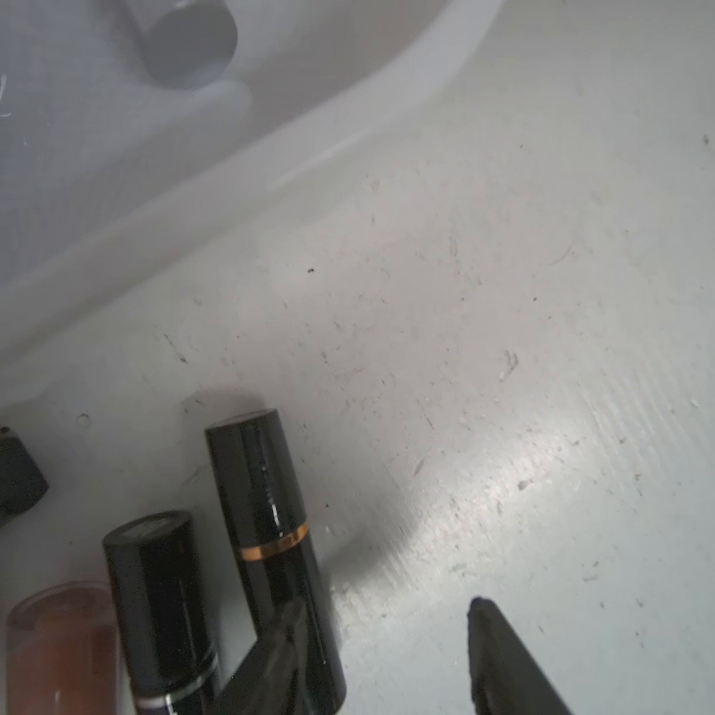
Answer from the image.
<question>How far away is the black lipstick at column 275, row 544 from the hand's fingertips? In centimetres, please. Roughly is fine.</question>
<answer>3 cm.</answer>
